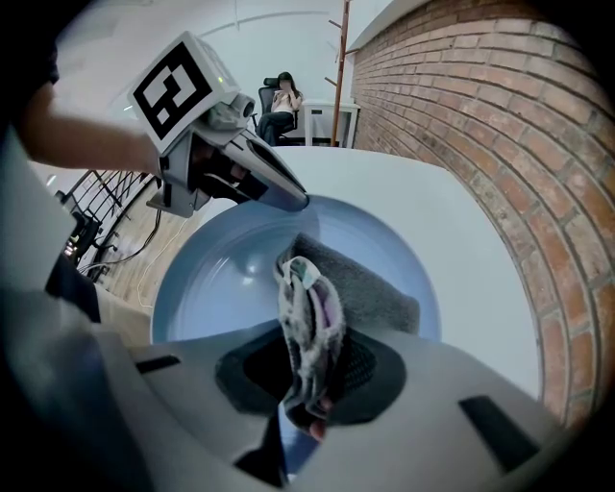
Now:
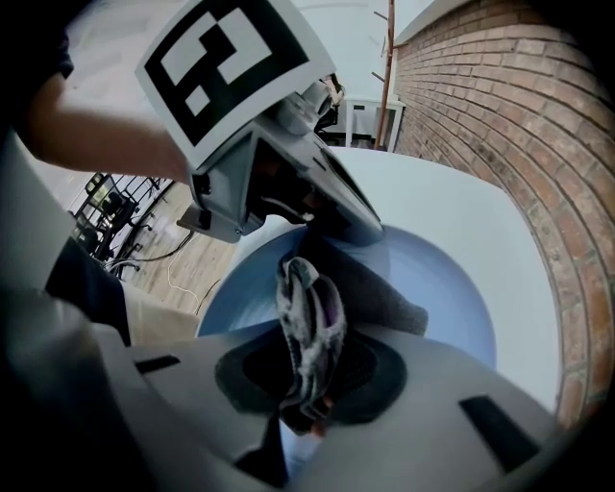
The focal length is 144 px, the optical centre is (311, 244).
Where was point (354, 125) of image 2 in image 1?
[313, 129]
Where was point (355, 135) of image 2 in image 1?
[315, 139]
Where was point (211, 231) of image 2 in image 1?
[172, 207]
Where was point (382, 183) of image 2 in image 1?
[322, 170]
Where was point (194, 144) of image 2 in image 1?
[161, 139]
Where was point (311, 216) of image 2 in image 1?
[238, 183]
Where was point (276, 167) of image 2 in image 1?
[214, 150]
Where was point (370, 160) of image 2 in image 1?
[313, 154]
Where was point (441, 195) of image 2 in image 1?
[377, 175]
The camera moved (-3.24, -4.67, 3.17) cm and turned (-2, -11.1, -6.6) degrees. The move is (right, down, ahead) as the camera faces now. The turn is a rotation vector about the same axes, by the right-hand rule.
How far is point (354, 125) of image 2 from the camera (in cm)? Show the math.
Match in image 1: (313, 129)
Lens distortion: too large to triangulate
Estimated depth ≈ 187.0 cm
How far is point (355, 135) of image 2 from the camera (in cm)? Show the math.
Match in image 1: (315, 139)
Lens distortion: too large to triangulate
Estimated depth ≈ 200.6 cm
